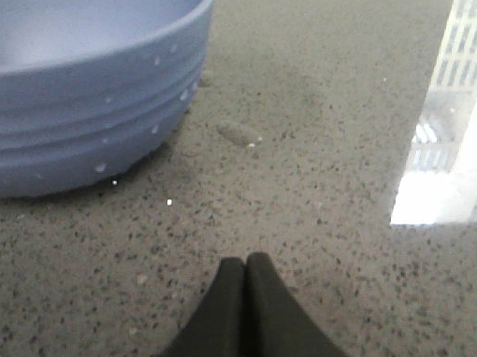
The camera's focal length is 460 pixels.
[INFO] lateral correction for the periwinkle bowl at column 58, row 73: Left
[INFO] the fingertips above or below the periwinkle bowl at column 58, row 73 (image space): Below
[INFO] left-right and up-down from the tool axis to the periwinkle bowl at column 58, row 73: 5 centimetres to the left, 5 centimetres up
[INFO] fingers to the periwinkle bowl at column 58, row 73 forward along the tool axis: 2 centimetres
